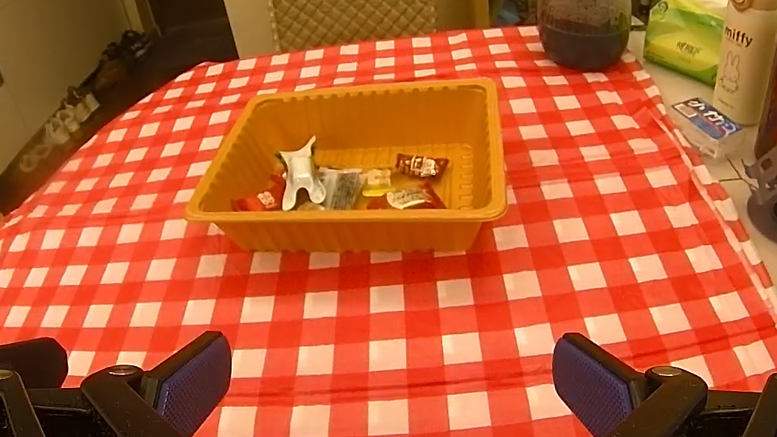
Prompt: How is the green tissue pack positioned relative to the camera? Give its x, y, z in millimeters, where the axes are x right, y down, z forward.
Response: (389, -238, 654)

